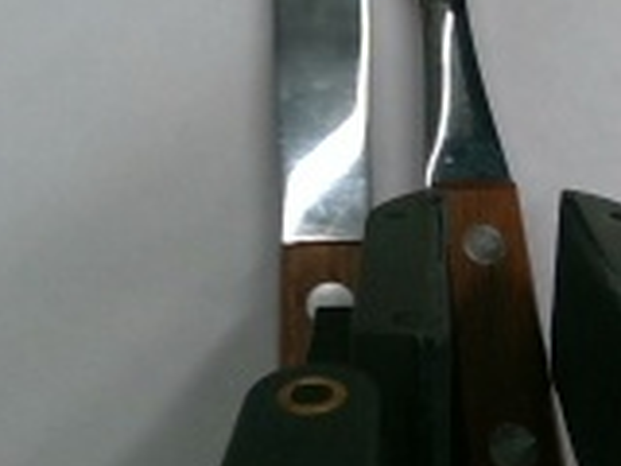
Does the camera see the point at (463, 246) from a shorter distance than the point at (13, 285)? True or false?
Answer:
True
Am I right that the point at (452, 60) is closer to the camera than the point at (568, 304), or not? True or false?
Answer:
False
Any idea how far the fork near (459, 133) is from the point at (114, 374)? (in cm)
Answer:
5.5 cm
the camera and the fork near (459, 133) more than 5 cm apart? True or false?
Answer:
True
